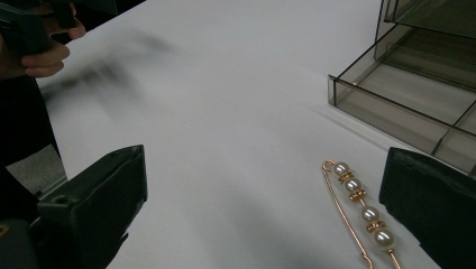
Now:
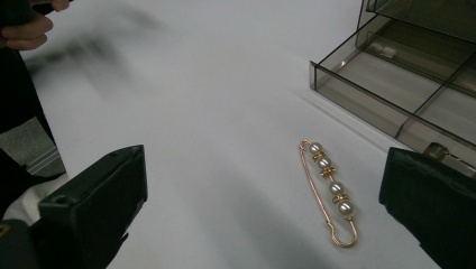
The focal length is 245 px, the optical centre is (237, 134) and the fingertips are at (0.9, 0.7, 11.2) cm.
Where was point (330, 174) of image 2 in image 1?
[360, 197]
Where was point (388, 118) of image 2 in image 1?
[422, 133]
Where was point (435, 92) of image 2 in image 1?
[473, 103]
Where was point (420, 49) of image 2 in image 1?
[449, 58]
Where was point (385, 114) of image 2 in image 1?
[418, 129]
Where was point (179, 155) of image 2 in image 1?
[187, 175]
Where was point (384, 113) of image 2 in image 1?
[417, 128]
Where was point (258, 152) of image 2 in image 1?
[276, 174]
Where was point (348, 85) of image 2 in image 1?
[372, 98]
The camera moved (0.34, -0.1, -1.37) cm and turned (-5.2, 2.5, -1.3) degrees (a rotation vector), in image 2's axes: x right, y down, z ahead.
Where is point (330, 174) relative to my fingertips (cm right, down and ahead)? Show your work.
In image 1: (360, 197)
Lens distortion: small
Corrected for the turn = (360, 197) rotated by (5.2, -2.5, 1.3) degrees = (344, 175)
Disparity in x = 344 - 330 = 14 px
Pixels from centre = 344 - 237 = 107 px
Depth = (focal length * move right - pixels from centre * move ahead) / disparity = (245 * 0.34 - 107 * (-1.37)) / 14 = (83.3 - (-146.59)) / 14 = 229.89 / 14 = 16.4 cm
Right of the camera = (x - centre x) * depth / focal length = (330 - 237) * 16.4 / 245 = 6.2 cm
Down from the camera = (y - centre y) * depth / focal length = (174 - 134) * 16.4 / 245 = 2.7 cm
Offset = (right, down, depth) - fingertips = (6.2, 2.7, 16.4) - (0.9, 0.7, 11.2) = (5.3, 2.0, 5.2) cm
Between the fingers? no
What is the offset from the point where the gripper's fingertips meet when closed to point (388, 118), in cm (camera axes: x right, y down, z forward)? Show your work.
In image 1: (422, 133)
Lens distortion: small
Corrected for the turn = (422, 133) rotated by (5.2, -2.5, 1.3) degrees = (407, 115)
Disparity in x = 407 - 388 = 19 px
Pixels from centre = 407 - 237 = 170 px
Depth = (focal length * move right - pixels from centre * move ahead) / disparity = (245 * 0.34 - 170 * (-1.37)) / 19 = (83.3 - (-232.9)) / 19 = 316.2 / 19 = 16.6 cm
Right of the camera ≈ 10.4 cm
Down from the camera ≈ -1.1 cm
Offset = (right, down, depth) - fingertips = (10.4, -1.1, 16.6) - (0.9, 0.7, 11.2) = (9.5, -1.8, 5.4) cm
Between the fingers? no
